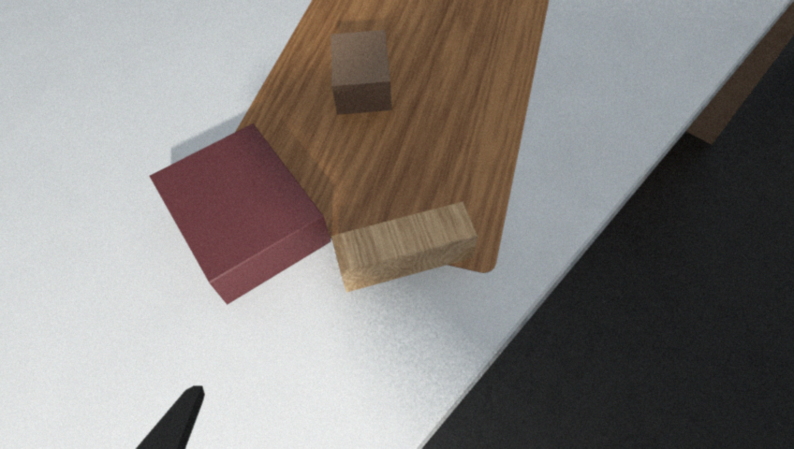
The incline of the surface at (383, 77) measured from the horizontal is 1°.
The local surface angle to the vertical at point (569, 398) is 90°.
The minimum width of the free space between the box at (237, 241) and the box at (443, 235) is 0.5 in.
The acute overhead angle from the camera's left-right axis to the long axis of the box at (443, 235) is 16°.
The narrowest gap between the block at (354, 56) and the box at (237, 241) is 2.6 in.
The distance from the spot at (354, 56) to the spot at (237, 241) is 7.2 in.
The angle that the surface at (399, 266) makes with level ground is 90°.
